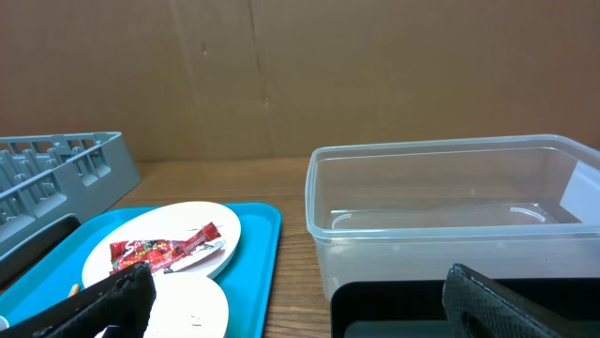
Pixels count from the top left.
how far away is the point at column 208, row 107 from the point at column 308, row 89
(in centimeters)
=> My estimate is 21.0 cm.
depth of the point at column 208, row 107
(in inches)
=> Around 24.6 in.
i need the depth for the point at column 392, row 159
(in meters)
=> Looks like 0.408 m.
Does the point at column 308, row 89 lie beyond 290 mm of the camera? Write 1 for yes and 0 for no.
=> 1
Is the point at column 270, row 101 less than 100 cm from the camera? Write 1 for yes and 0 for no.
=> 1
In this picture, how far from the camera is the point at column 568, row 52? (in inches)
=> Approximately 19.7 in.
